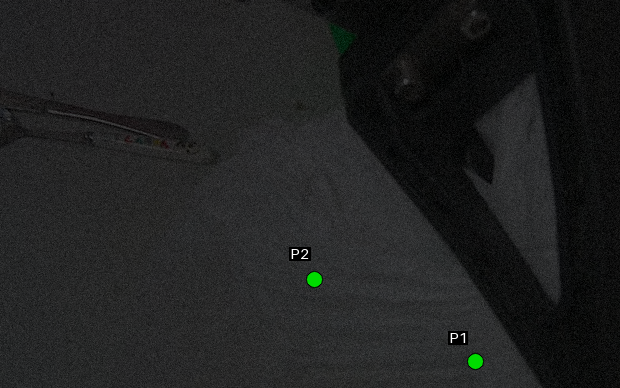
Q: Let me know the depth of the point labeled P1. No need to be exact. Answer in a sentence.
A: The point labeled P1 appears at a camera distance of 101mm.
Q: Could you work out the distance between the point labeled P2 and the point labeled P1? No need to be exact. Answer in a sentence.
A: The point labeled P1 lies at a distance from the point labeled P2 of about 42mm.
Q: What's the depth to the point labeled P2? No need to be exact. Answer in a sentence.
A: The camera is separated from the point labeled P2 by 127mm.
